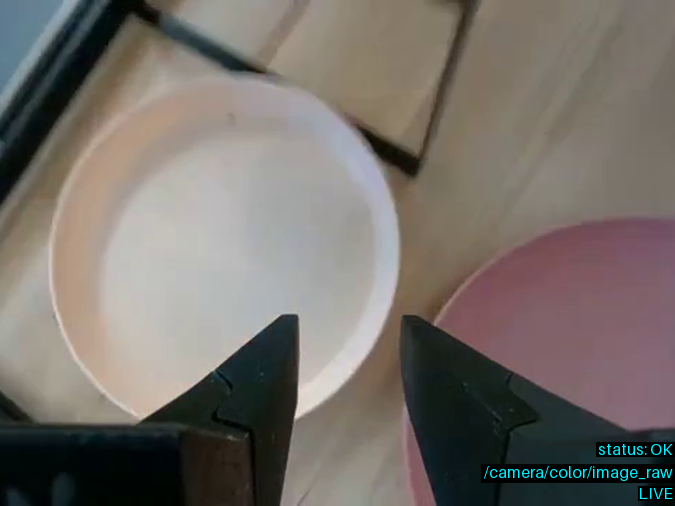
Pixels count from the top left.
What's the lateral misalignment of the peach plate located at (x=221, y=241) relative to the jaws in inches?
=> 2.4 to the left
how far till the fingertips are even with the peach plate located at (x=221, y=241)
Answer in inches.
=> 5.7
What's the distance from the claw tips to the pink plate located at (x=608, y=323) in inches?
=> 6.8
